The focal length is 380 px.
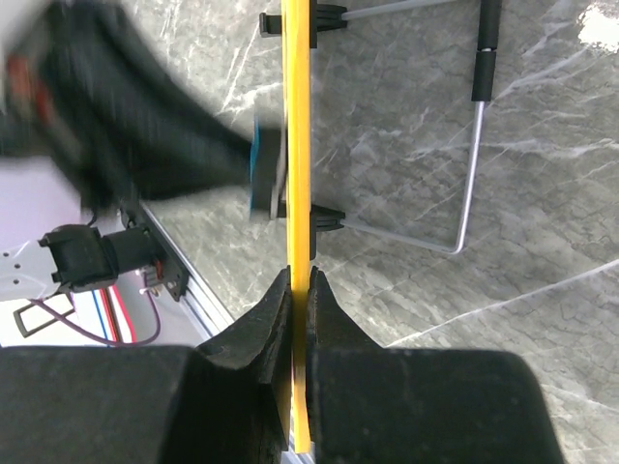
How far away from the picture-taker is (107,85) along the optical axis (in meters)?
0.16

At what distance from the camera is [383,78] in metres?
0.26

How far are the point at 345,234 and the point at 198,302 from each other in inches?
12.30

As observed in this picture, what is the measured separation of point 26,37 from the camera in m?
0.14

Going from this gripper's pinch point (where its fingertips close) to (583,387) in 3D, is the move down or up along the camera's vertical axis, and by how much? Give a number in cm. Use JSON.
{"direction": "down", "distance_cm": 7.2}

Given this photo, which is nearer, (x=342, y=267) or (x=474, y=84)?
(x=474, y=84)

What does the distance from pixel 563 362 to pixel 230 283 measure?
35.0 centimetres

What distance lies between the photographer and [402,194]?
269mm

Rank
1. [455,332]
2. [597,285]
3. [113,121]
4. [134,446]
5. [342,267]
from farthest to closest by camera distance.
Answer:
1. [342,267]
2. [455,332]
3. [597,285]
4. [113,121]
5. [134,446]

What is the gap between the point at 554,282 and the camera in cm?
21.4

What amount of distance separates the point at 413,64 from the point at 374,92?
0.109ft

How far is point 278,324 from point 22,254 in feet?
1.72

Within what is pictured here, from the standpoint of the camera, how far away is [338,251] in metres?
0.33

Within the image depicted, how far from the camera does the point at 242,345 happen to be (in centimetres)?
7.6

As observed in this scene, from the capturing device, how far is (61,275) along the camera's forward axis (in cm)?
48.6

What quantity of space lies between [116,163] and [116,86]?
0.04 metres

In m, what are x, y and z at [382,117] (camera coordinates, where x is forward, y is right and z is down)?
(0.265, 0.046, -0.079)

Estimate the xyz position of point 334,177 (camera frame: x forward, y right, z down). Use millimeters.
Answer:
(309, 14, -43)

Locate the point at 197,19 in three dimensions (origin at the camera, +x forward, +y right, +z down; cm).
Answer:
(38.4, -12.2, -21.5)

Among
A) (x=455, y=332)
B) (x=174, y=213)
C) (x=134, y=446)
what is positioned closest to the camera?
(x=134, y=446)

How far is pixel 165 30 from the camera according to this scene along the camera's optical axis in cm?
42.9

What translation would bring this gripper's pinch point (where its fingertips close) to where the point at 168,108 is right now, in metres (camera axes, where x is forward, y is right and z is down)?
(0.040, -0.069, -0.079)

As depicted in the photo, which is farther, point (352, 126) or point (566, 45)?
point (352, 126)

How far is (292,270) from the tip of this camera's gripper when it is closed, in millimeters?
28

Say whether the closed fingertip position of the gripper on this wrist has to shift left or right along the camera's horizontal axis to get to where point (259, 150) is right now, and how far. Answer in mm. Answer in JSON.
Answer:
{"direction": "left", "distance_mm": 26}

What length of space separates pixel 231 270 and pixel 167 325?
25.8 cm

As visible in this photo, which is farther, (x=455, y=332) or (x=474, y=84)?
(x=455, y=332)
